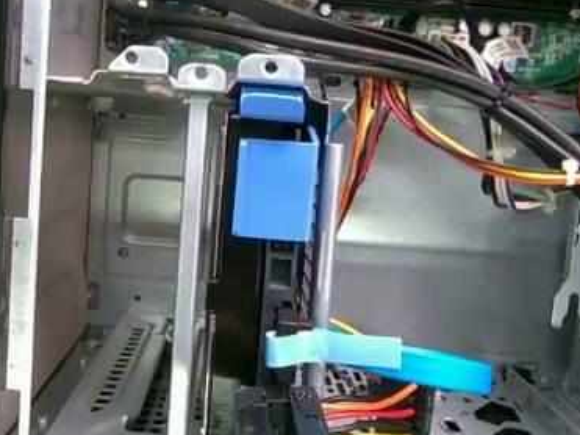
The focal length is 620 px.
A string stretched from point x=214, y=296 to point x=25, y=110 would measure 7.0 centimetres.
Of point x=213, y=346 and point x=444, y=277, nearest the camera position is point x=213, y=346.
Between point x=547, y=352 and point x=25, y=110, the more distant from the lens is point x=547, y=352.
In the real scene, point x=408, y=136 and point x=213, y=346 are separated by 18.8 centimetres, point to point.
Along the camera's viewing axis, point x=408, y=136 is 32.3 centimetres out.
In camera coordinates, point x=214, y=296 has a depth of 17.1 centimetres.
